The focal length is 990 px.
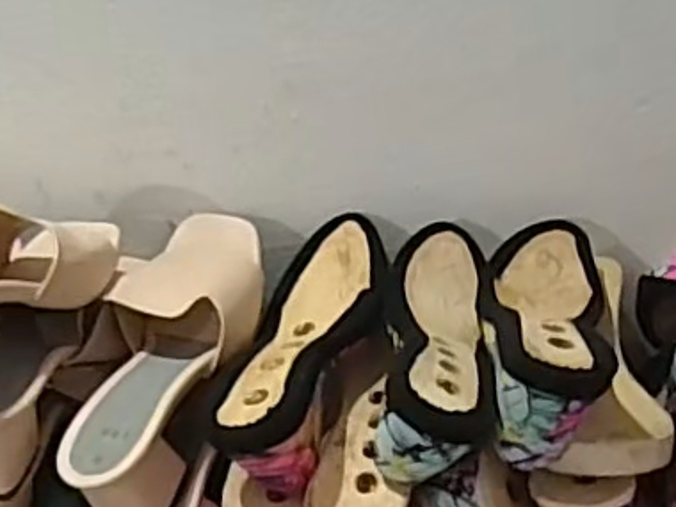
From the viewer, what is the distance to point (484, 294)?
65.3 cm

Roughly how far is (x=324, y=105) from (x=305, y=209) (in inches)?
3.21

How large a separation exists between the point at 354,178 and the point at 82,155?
195 mm

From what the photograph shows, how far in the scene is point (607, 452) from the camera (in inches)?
21.45

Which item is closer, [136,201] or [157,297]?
[157,297]

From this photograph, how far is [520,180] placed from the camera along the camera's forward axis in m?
0.717

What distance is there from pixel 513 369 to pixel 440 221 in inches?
9.42

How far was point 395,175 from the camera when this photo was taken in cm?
72.0

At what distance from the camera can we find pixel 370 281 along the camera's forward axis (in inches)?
27.43

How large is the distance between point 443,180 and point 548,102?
9.3 centimetres

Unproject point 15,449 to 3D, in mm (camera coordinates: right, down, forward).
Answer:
(-191, 116, 594)

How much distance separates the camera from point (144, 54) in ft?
2.206

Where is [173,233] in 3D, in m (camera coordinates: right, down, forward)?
(-0.121, -0.014, 0.743)

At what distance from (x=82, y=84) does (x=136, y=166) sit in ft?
0.229

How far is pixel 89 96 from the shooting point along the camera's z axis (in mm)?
690

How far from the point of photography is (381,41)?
2.229 feet

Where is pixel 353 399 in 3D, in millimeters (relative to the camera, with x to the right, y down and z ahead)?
(11, 98, 664)

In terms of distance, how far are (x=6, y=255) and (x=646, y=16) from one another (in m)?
0.459

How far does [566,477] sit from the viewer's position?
0.575m

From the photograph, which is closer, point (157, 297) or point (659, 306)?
point (157, 297)
